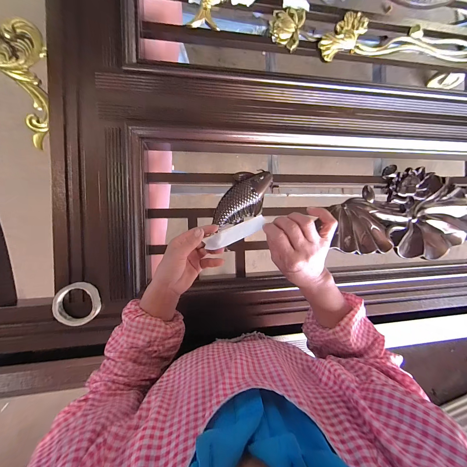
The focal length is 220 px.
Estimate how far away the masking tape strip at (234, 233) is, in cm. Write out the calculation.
Edge pixels: (204, 247), (265, 218)
Real size ≈ 12.0 cm
Size in pixels = √((265 - 204)² + (247 - 218)²) = 68 px
Distance from the camera = focal length × real size / size in pixels = 220 × 12.0 / 68 = 38.8 cm
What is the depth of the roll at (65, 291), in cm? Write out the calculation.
Edge pixels: (51, 304), (102, 304)
Real size ≈ 11.2 cm
Size in pixels = 102 - 51 = 51 px
Distance from the camera = focal length × real size / size in pixels = 220 × 11.2 / 51 = 48.3 cm
